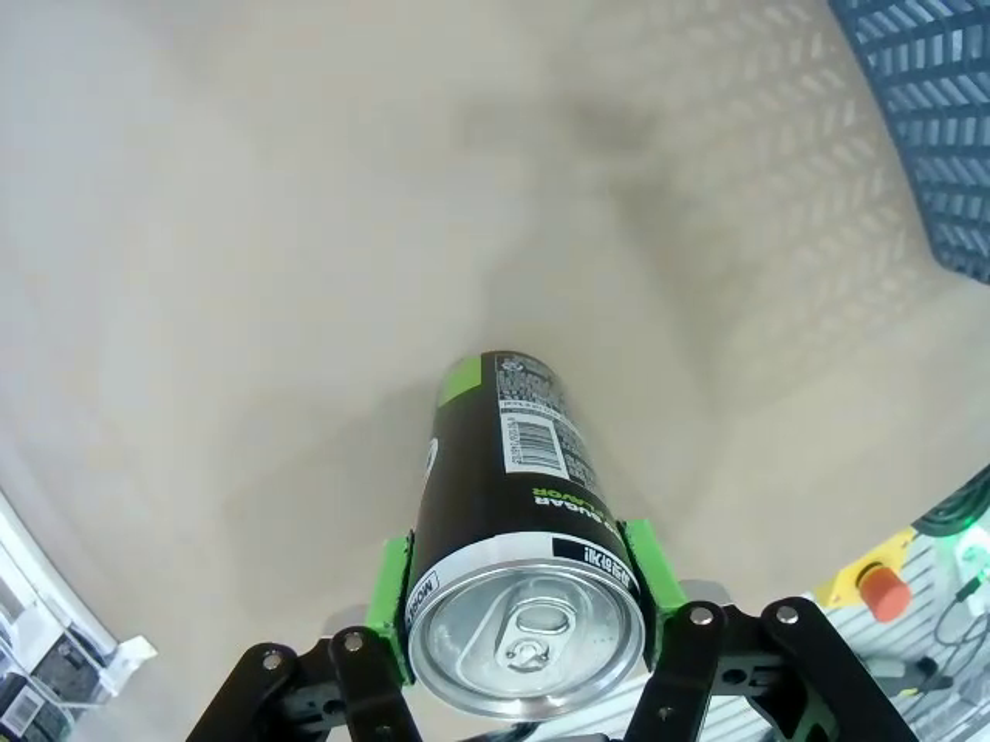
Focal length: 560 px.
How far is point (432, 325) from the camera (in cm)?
23.3
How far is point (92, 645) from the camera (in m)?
0.286
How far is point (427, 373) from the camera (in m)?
0.240
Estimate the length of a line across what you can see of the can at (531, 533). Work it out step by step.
Actual span ~ 4.9 cm
Edges: (413, 548), (614, 523)
Span in the image = sqrt((614 - 413)**2 + (548 - 523)**2) = 203 px
